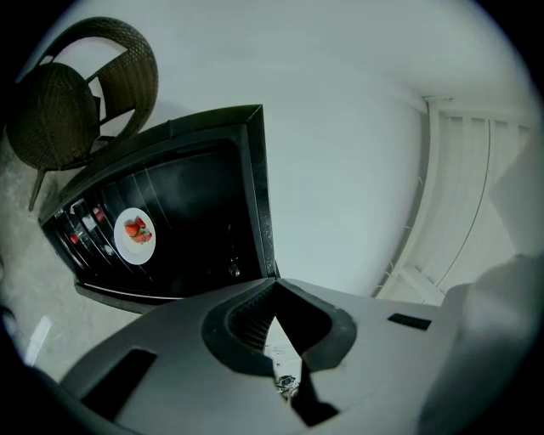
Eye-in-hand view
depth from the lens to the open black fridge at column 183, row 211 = 44 cm
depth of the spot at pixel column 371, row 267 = 129 cm
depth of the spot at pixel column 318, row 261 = 107 cm
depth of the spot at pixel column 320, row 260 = 107 cm
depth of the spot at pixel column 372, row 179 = 81 cm
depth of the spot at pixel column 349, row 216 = 92 cm
